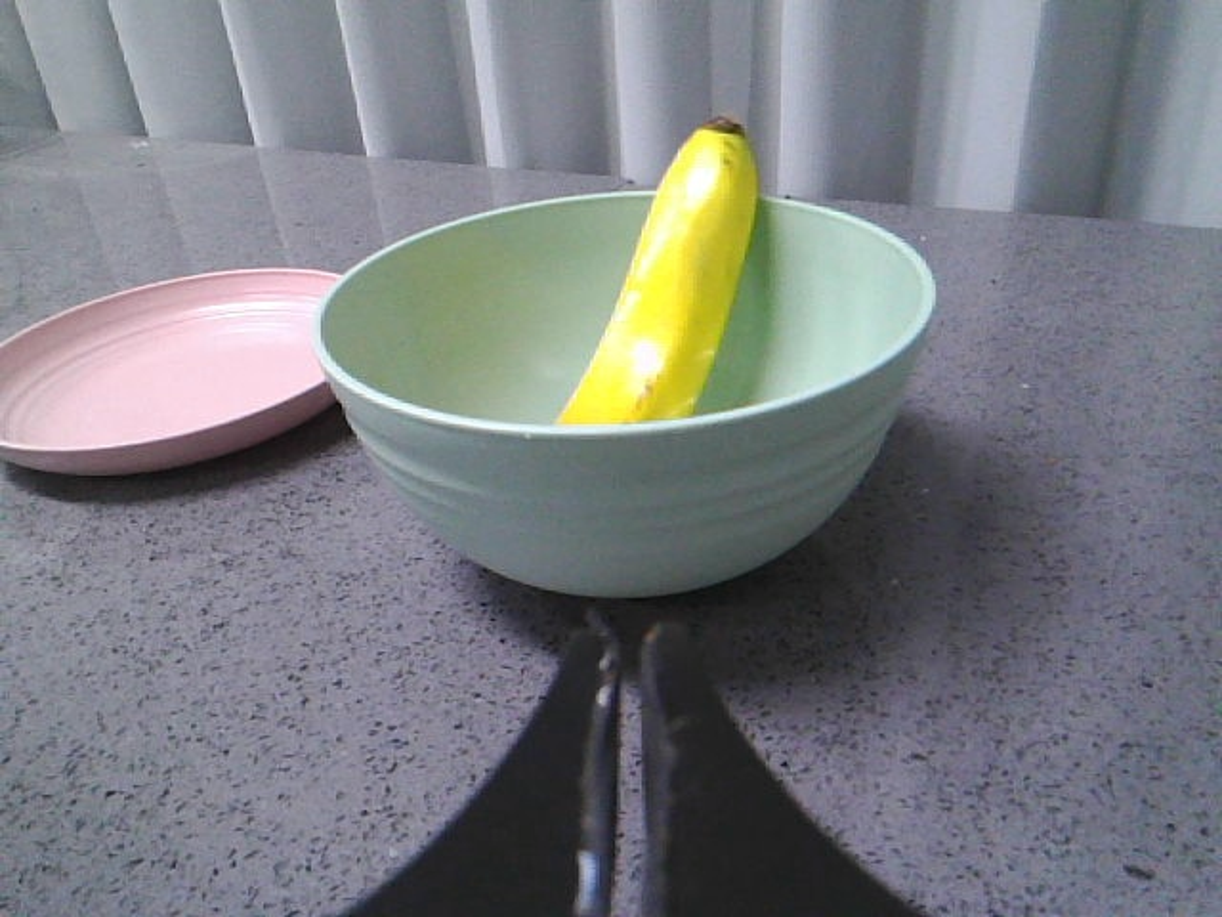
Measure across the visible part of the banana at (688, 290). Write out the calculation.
Real size ≈ 4.1 cm
Opposite edges: (630, 265), (730, 308)
Size in pixels = sqrt((730 - 630)^2 + (308 - 265)^2) = 109 px
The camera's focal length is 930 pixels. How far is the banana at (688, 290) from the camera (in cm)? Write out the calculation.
Distance = focal length * real size / size in pixels = 930 * 4.1 / 109 = 35.0 cm
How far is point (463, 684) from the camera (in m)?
0.284
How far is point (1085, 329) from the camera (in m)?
0.469
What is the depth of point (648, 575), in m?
0.263
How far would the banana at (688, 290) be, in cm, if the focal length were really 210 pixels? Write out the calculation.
Distance = focal length * real size / size in pixels = 210 * 4.1 / 109 = 7.9 cm
